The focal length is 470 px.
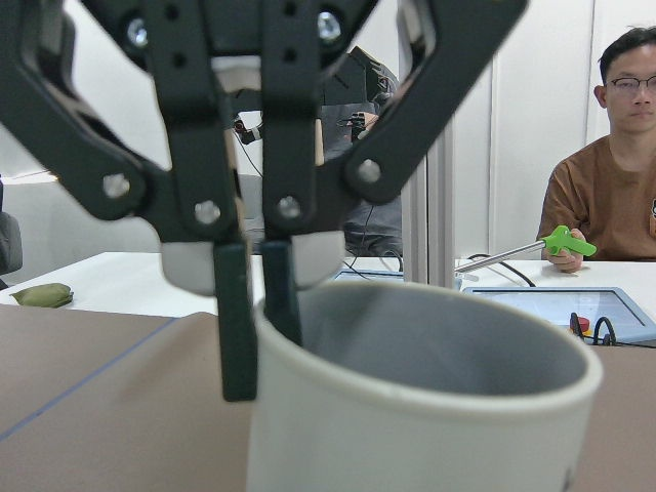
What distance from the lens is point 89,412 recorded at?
0.506 metres

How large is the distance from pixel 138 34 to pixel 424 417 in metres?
0.097

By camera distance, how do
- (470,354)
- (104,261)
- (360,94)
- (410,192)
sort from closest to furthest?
(470,354)
(410,192)
(360,94)
(104,261)

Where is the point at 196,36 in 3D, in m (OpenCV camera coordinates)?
(-0.028, -0.044, 0.100)

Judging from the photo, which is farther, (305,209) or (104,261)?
(104,261)

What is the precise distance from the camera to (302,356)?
0.095 metres

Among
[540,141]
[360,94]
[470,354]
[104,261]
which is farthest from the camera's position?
[540,141]

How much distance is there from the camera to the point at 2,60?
3.89 inches

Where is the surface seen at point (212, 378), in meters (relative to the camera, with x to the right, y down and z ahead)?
(-0.137, 0.158, 0.557)

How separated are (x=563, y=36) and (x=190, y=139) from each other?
248.0 cm

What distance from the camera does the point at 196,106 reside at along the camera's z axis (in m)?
0.103

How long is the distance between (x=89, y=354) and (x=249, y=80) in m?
0.643

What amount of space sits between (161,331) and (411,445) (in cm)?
66.8

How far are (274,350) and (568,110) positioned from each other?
2.477 m

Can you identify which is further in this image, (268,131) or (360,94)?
(360,94)

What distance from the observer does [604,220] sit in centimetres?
135.2

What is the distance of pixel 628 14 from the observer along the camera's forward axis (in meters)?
2.054

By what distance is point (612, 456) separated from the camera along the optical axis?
1.288 feet

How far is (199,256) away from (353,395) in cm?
5.1

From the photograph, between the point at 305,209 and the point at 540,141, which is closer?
the point at 305,209

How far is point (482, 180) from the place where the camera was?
2389mm

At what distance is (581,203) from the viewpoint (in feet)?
4.537

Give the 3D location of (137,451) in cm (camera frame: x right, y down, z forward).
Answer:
(-17.7, 19.2, 43.9)
